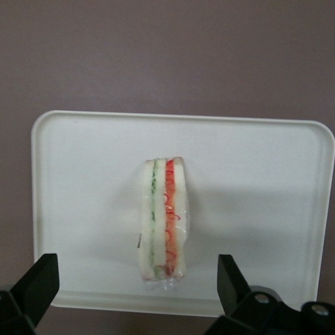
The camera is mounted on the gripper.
Depth reading at the cream tray at x=270, y=174? A rough figure will do. Say it as you would aloud. three hundred forty-eight millimetres
For this image, determine the depth of the surface at x=111, y=106. A rough figure will do. Say it as you would aloud. three hundred forty-three millimetres
How far would I have to move to get from the surface at x=199, y=315 to the cream tray at x=270, y=174 in a straight line? A rough figure will do. Say it as you would aloud. two hundred fifteen millimetres
Camera distance of the surface at x=195, y=225? A rough figure will do. Say it as you would aloud. three hundred fifty-seven millimetres
